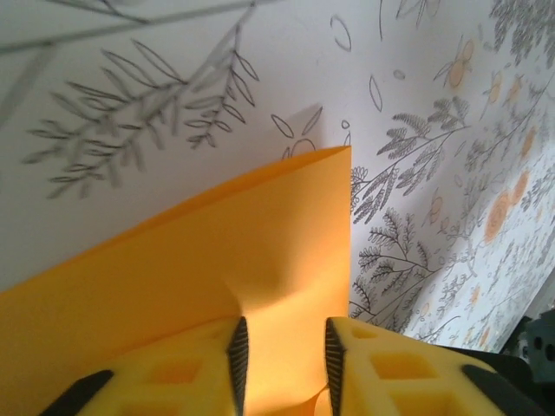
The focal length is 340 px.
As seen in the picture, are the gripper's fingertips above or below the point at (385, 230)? Below.
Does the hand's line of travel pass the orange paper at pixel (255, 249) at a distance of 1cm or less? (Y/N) N.
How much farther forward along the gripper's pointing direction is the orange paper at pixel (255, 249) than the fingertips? 0.8cm.
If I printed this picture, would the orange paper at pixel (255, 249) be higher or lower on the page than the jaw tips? Higher.
